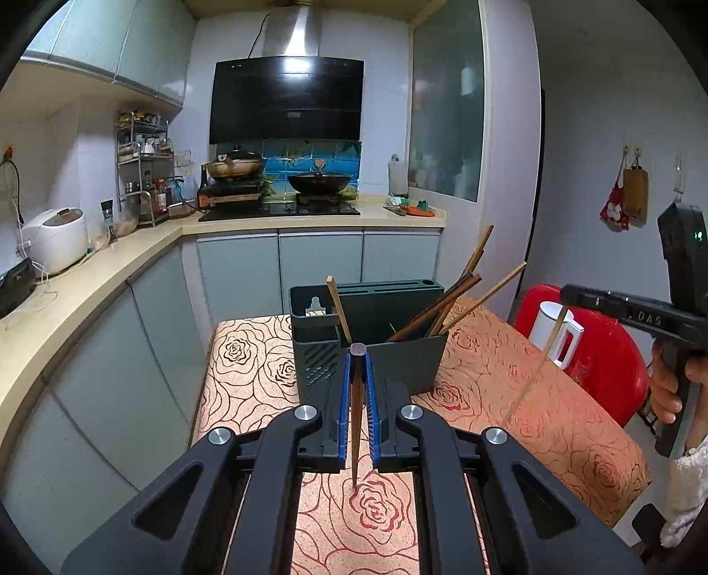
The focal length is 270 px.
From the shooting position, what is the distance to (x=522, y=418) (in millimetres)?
337

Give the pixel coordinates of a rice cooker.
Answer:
(55, 238)

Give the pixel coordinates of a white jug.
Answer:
[552, 331]

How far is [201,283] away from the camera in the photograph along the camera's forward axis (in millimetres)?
1096

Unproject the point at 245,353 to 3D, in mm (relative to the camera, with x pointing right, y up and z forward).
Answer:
(-199, -110, 468)

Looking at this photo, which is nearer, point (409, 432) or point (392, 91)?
point (409, 432)

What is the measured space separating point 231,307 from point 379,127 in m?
1.332

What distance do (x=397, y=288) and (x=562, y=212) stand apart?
2167 millimetres

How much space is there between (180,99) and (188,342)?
137.6 cm

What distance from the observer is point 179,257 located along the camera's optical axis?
0.993m

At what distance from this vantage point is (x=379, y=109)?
1.390 meters

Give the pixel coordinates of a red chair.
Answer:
[610, 354]

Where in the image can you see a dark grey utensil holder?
(372, 344)

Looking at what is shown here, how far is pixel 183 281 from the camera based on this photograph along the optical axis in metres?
1.035

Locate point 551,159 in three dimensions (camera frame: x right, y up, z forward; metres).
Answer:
(1.645, 1.115, 1.610)

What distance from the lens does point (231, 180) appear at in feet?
3.675

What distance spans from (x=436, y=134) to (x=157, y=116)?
1.509 m

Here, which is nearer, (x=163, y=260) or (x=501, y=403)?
(x=501, y=403)

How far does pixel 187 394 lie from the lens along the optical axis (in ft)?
3.093

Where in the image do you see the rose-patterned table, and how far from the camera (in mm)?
(530, 398), 373 mm

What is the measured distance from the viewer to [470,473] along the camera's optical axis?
0.063 metres

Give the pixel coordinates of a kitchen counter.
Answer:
(88, 283)

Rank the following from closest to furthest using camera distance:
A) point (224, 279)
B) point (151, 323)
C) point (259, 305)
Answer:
point (151, 323) → point (224, 279) → point (259, 305)
